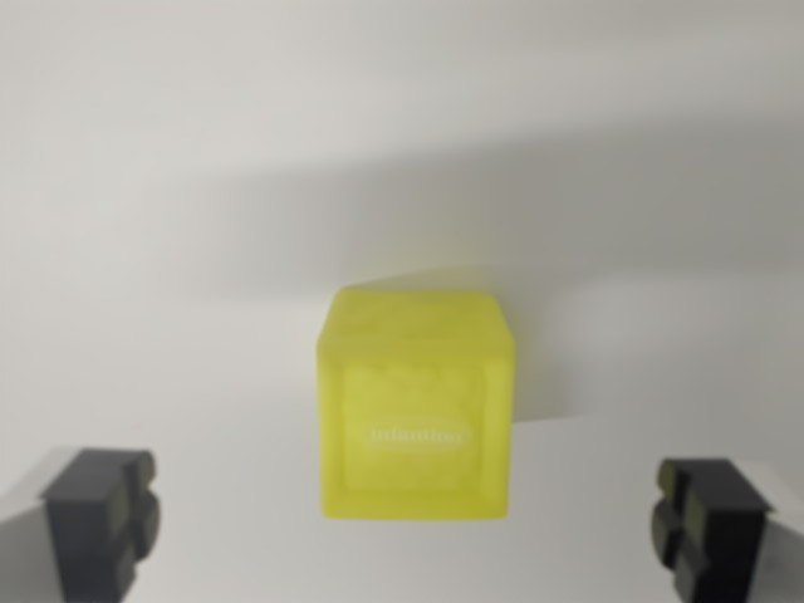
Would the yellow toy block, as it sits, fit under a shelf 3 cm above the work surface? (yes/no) No.
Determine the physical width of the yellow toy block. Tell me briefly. Maybe 5.3 cm.
